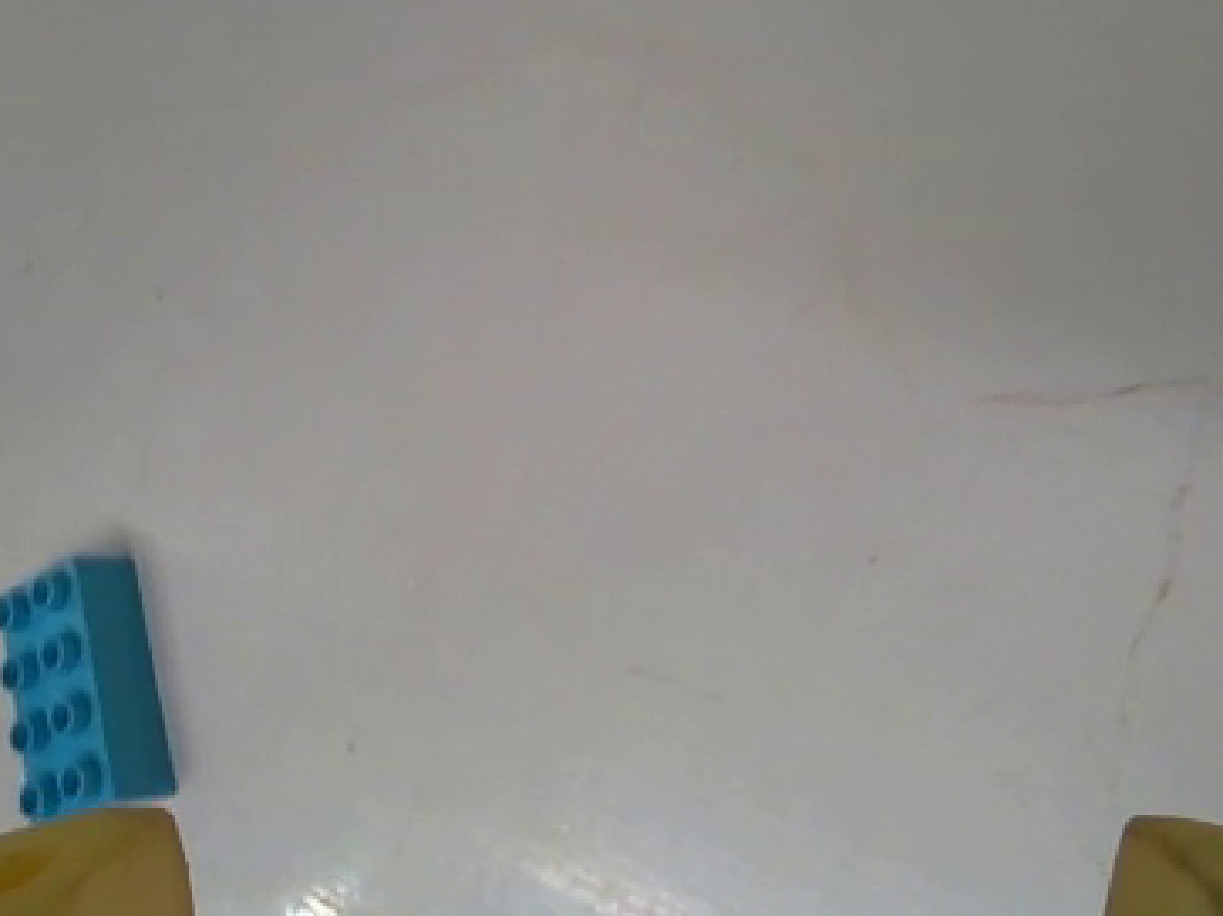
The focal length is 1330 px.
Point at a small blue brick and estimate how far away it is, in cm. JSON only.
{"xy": [79, 675], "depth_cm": 32.7}
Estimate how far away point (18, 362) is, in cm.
38.6
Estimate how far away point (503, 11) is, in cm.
31.1
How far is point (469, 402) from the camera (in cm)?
30.0
